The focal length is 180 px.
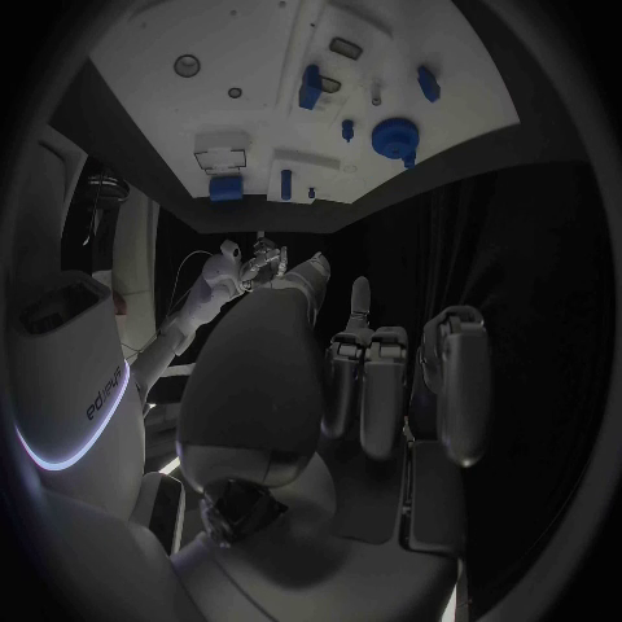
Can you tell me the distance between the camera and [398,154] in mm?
171

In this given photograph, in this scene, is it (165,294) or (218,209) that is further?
(165,294)

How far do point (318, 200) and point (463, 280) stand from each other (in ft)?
2.617

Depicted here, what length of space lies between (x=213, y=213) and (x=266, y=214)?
154mm

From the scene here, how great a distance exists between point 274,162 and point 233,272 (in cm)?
26.8

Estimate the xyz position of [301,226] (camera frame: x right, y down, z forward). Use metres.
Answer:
(-0.048, -0.259, 0.618)

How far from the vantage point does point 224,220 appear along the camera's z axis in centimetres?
47.5

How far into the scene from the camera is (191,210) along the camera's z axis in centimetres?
34.8

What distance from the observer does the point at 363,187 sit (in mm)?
312

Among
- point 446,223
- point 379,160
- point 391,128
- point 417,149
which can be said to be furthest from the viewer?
point 446,223

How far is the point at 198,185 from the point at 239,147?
0.149 m

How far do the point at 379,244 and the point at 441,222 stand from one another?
15.90 inches

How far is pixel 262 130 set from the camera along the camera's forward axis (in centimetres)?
16.0

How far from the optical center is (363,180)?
0.939 ft

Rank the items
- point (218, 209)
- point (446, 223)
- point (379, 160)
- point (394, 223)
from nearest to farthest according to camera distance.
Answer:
point (379, 160) < point (218, 209) < point (446, 223) < point (394, 223)

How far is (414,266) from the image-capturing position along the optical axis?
1011 mm

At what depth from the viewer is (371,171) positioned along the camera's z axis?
0.253m

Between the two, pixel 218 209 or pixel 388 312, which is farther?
pixel 388 312

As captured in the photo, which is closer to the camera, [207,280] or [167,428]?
[207,280]

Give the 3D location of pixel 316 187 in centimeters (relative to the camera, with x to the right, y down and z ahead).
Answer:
(0.5, -18.7, 29.2)

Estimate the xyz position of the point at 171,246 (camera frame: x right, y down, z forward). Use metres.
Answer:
(-1.078, -0.402, 1.027)

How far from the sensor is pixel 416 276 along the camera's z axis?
40.63 inches

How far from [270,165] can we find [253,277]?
0.248m
